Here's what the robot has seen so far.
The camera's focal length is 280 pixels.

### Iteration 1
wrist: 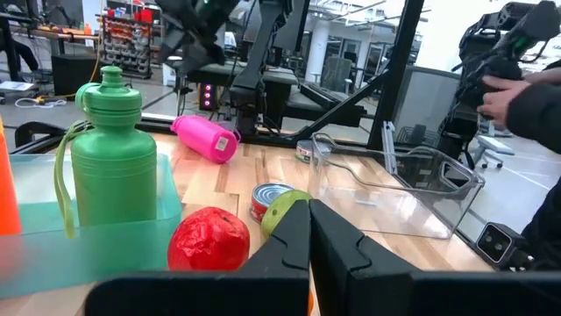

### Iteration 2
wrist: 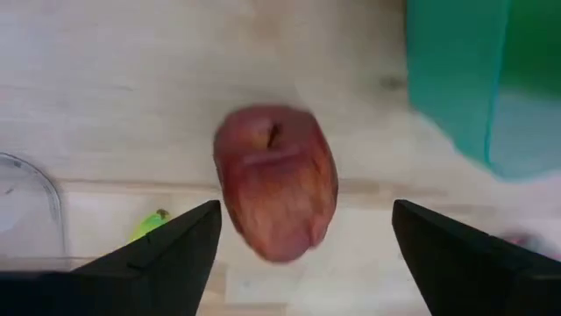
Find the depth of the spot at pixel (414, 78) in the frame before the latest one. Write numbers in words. Six feet.
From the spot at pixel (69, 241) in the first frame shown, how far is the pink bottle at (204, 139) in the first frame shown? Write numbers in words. One foot.
